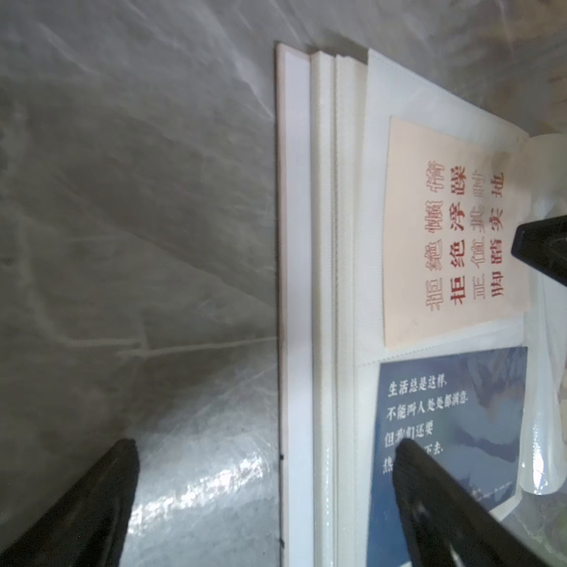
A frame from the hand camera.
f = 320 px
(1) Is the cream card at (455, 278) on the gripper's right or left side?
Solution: Right.
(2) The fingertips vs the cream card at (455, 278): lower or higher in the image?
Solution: Lower.
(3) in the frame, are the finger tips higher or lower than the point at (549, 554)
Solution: Higher.
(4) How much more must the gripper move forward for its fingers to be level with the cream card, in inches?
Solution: About 3.3 inches.
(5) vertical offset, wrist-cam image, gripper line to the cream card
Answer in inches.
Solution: Up by 0.6 inches.
